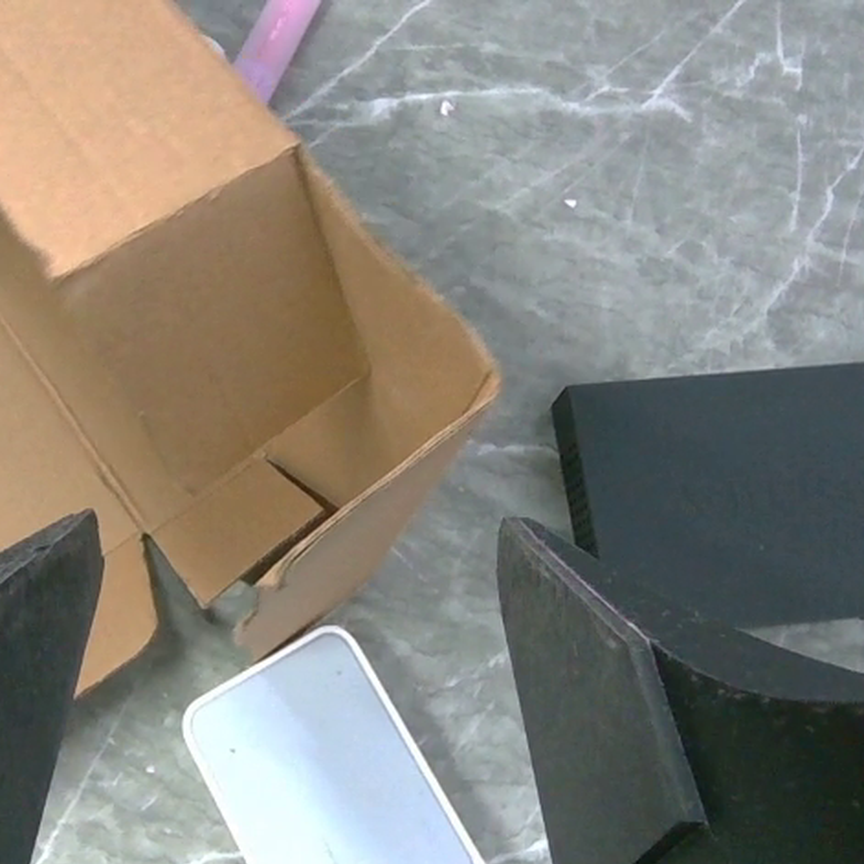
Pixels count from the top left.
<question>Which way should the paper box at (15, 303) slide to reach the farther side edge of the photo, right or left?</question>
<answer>right</answer>
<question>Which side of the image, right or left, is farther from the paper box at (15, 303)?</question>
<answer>right</answer>
